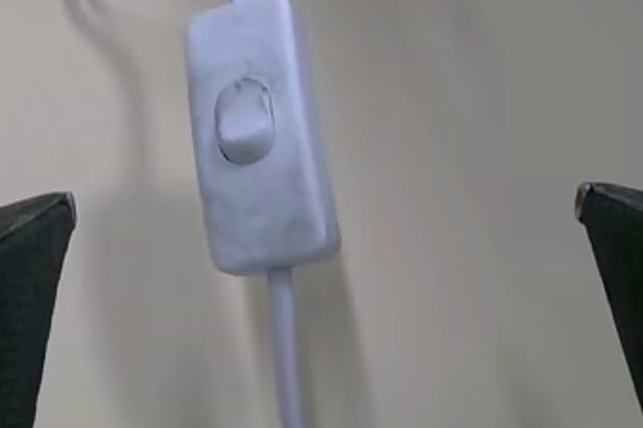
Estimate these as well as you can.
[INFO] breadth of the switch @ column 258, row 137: 0.012 m
